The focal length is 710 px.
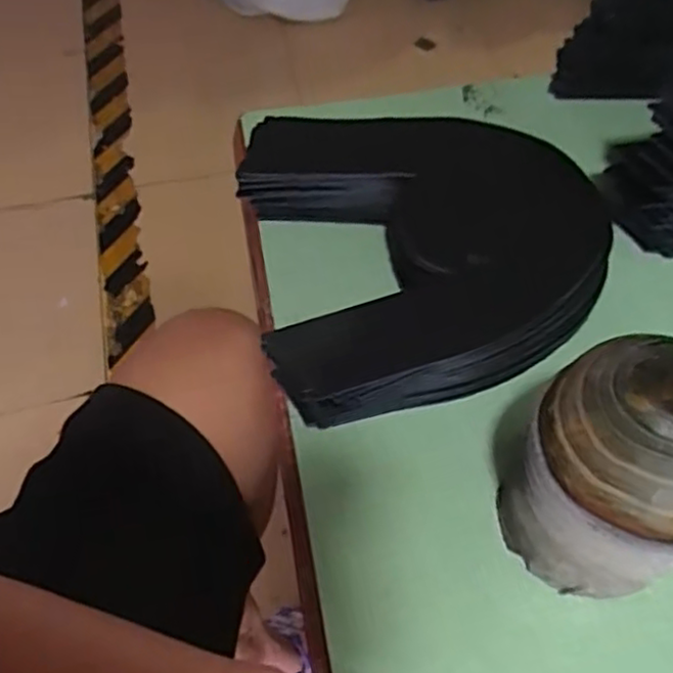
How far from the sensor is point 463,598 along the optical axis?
16.49 inches

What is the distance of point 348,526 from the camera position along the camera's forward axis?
0.44 meters

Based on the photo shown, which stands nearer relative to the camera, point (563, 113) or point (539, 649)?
point (539, 649)

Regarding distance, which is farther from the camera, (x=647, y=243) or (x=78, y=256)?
(x=78, y=256)

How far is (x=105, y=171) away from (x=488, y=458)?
4.535ft

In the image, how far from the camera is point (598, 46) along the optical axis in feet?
1.96

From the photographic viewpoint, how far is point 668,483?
30.0cm

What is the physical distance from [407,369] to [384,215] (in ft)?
0.56

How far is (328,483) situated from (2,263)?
134.2cm

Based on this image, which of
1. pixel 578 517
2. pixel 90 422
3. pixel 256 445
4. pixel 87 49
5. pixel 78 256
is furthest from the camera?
pixel 87 49

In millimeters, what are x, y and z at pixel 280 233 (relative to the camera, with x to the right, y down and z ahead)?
(-44, -81, 563)

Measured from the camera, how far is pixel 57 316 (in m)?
1.58

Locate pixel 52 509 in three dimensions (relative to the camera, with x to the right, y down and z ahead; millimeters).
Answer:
(-202, 123, 506)

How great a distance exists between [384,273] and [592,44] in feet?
0.88

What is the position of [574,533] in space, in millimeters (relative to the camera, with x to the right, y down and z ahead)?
(118, 97, 352)

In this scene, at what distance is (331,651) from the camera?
1.341 feet

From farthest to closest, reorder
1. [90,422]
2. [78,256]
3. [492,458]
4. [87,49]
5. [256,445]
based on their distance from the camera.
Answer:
1. [87,49]
2. [78,256]
3. [256,445]
4. [90,422]
5. [492,458]

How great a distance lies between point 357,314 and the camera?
45.2 centimetres

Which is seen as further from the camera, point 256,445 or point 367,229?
point 256,445

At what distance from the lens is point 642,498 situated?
307 millimetres

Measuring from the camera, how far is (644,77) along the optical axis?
59.9 centimetres

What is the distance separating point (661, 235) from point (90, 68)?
162.6cm

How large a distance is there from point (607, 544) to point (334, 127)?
1.129 ft
